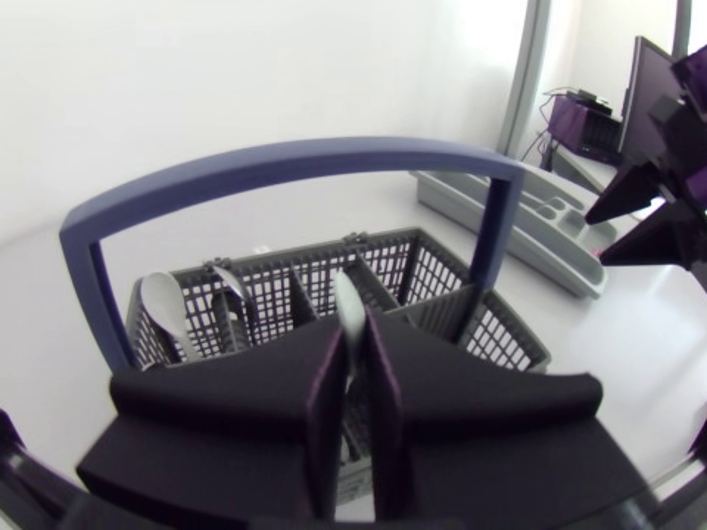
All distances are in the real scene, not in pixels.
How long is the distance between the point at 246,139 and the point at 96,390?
52.7 cm

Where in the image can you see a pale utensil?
[349,301]

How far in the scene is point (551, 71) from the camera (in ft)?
4.391

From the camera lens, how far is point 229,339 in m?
0.190

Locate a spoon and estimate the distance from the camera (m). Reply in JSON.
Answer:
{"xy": [167, 301], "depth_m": 0.183}

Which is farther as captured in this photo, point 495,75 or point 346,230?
point 495,75

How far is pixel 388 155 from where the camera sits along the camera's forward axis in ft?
0.364

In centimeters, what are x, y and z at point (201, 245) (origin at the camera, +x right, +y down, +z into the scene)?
(-20.1, -2.4, 40.8)

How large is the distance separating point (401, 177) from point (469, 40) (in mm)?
629

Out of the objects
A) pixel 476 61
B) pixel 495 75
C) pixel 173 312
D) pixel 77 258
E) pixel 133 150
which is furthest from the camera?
pixel 495 75

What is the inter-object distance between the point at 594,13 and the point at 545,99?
0.923 metres

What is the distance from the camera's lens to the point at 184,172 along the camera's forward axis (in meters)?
0.090

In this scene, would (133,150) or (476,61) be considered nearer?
(133,150)

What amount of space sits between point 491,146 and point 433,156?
1337 millimetres

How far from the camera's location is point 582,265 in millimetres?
423

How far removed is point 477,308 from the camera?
0.218 meters

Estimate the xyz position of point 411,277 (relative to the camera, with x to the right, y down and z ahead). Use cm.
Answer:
(5.0, 1.1, 28.2)

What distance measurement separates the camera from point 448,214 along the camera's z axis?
51.5 centimetres

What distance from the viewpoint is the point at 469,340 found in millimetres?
236
